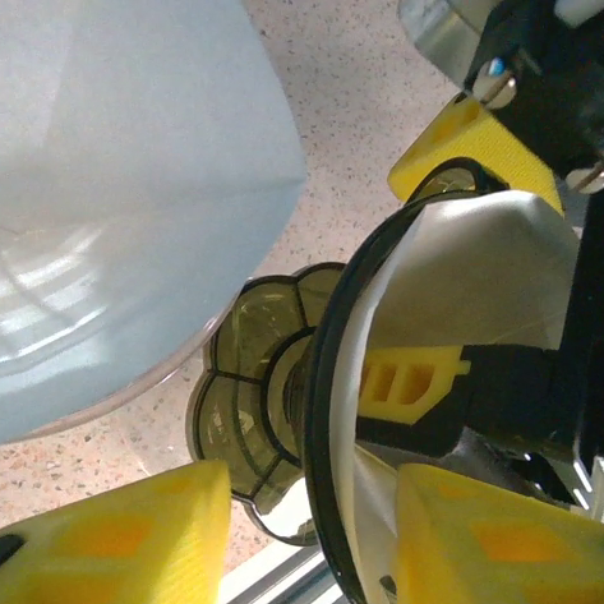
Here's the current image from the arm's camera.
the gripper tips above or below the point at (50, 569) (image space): Above.
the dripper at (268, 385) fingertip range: 7 centimeters.
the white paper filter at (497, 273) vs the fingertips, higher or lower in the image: Higher.
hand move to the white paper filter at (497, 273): 5 centimeters right, 2 centimeters up and 5 centimeters forward.
